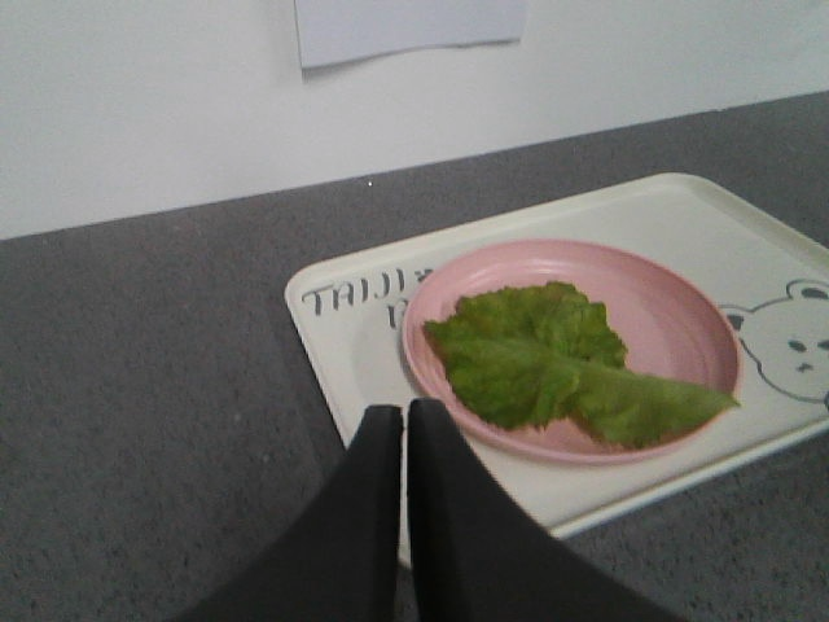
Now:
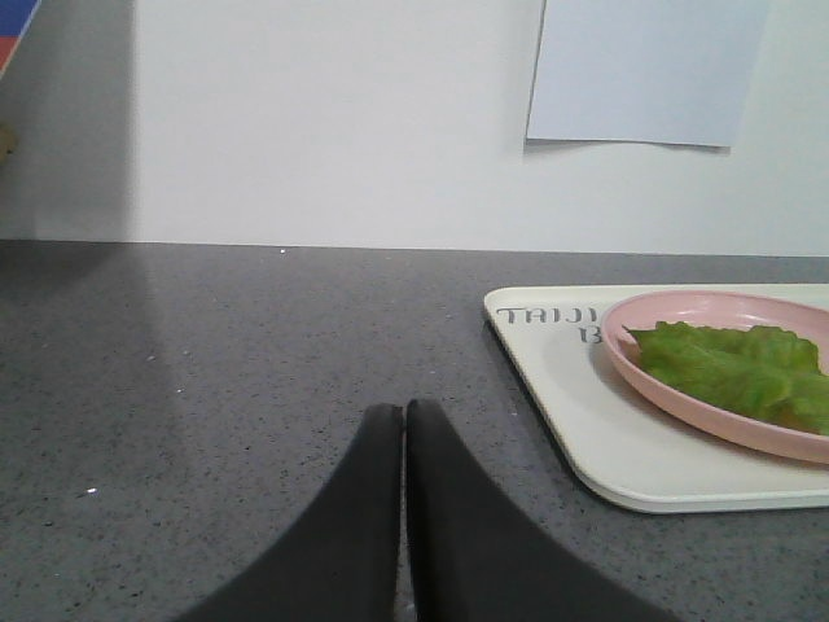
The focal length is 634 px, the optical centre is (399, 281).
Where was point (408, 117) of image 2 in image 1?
[157, 56]
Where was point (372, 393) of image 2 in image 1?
[170, 473]
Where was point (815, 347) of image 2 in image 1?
[603, 306]
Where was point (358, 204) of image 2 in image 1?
[124, 165]
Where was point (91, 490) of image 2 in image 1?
out of view
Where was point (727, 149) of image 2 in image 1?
[517, 40]
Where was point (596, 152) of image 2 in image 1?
[385, 66]
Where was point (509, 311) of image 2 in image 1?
[315, 295]
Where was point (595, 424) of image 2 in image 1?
hidden
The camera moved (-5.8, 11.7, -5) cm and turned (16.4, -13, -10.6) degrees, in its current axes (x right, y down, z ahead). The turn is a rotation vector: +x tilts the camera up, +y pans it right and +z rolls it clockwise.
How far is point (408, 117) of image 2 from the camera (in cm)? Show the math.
In image 1: (157, 56)
Lens distortion: small
With the camera's turn undone = (157, 56) rotated by (-16.4, 13, 10.6) degrees = (345, 229)
Parallax in y = 229 - 117 = 112 px
Pixels from centre = 229 - 281 = -52 px
Depth = (focal length * move down - pixels from centre * move ahead) / parallax = (634 * 11.7 - (-52) * (-5)) / 112 = (7417.8 - 260) / 112 = 7157.8 / 112 = 63.9 cm
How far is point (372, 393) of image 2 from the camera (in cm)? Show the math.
In image 1: (170, 473)
Lens distortion: small
With the camera's turn undone = (170, 473) rotated by (-16.4, 13, 10.6) degrees = (254, 637)
Parallax in y = 637 - 393 = 244 px
Pixels from centre = 637 - 281 = 356 px
Depth = (focal length * move down - pixels from centre * move ahead) / parallax = (634 * 11.7 - 356 * (-5)) / 244 = (7417.8 - (-1780)) / 244 = 9197.8 / 244 = 37.7 cm
